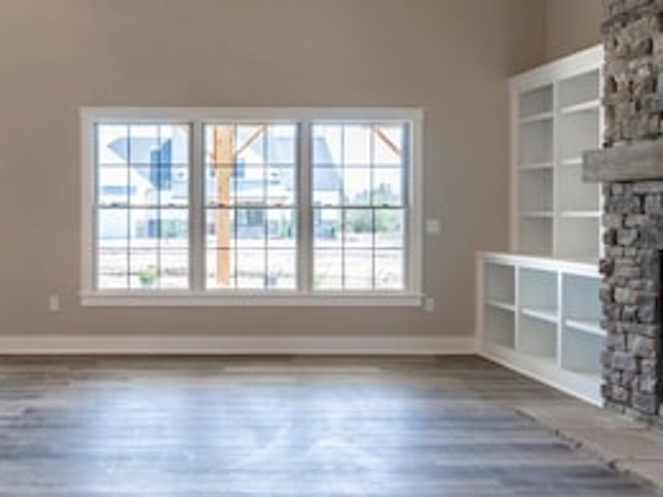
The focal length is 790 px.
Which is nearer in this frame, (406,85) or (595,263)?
(595,263)

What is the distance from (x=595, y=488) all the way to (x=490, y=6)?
181 inches

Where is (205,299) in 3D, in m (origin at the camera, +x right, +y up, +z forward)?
(-1.13, -0.44, 6.89)

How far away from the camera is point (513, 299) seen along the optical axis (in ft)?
23.4

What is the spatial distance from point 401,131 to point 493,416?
9.74 feet

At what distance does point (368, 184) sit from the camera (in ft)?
23.7

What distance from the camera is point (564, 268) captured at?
234 inches

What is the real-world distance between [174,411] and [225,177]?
267 centimetres

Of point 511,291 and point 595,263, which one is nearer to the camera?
point 595,263

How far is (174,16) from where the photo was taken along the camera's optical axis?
6.67m

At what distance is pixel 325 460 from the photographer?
414 centimetres

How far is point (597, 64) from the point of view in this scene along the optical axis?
593 cm

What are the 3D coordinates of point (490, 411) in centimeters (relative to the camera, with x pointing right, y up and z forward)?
(94, -101, 529)

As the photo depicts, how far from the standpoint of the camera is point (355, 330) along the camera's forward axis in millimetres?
7150

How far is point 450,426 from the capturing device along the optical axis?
4891 millimetres

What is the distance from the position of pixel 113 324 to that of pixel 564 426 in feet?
12.2

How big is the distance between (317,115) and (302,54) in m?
0.55

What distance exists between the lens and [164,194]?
22.6 ft

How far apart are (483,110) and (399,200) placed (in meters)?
1.06

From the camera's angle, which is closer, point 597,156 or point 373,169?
point 597,156

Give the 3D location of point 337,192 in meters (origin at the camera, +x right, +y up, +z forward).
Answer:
(0.01, 0.51, 7.19)
